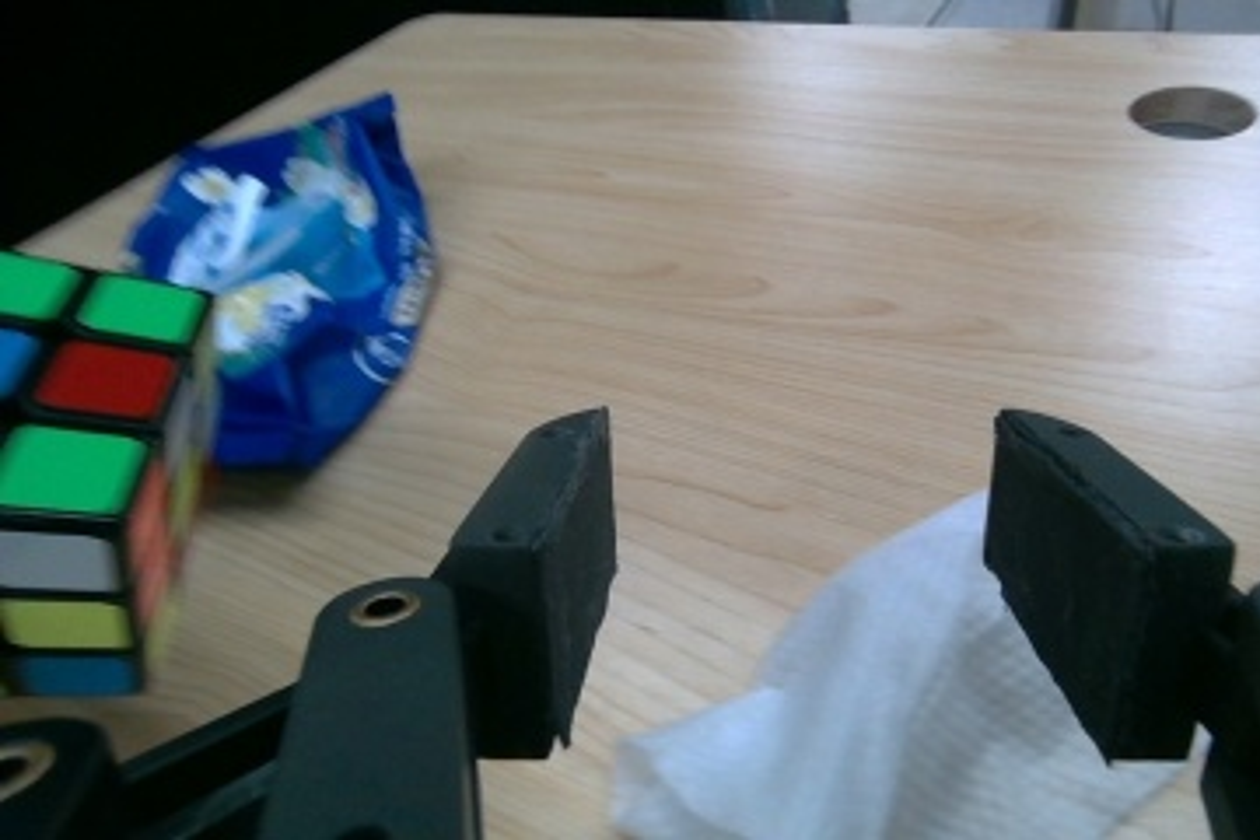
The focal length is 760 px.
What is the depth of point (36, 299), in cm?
12.9
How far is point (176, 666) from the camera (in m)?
0.215
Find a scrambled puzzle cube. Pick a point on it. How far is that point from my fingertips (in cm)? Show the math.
Where the fingertips would meet: pixel (799, 478), depth: about 11.2 cm
Scrambled puzzle cube: pixel (106, 334), depth: about 13.1 cm
Forward = object depth - fingertip depth = 13.1 - 11.2 = 1.9 cm
Right of the fingertips: about -11.9 cm
Down from the fingertips: about -2.4 cm
Distance = sqrt(forward^2 + right^2 + down^2) = sqrt(1.9^2 + (-11.9)^2 + (-2.4)^2) = 12.3 cm
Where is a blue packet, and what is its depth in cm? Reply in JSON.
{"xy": [281, 225], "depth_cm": 30.8}
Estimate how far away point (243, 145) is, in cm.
35.5
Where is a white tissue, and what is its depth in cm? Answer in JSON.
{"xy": [897, 733], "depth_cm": 16.8}
